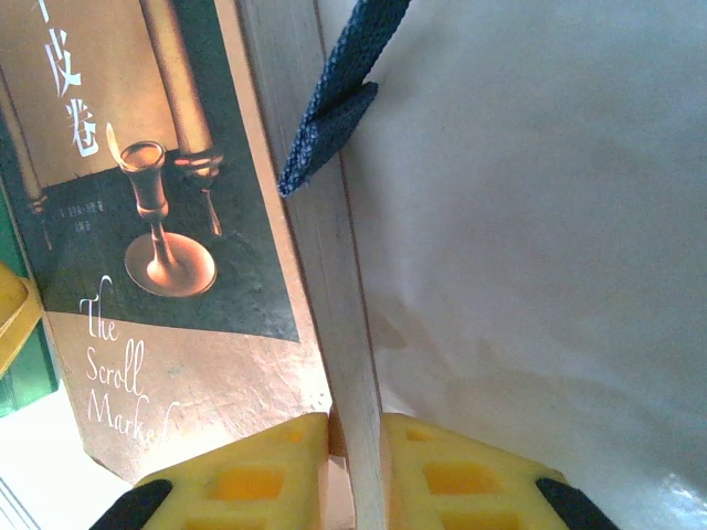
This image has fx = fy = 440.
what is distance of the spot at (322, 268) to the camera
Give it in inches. Approx. 3.4 in.
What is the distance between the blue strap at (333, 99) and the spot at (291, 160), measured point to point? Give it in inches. Approx. 0.5 in.
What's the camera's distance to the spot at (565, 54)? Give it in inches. Approx. 2.6 in.
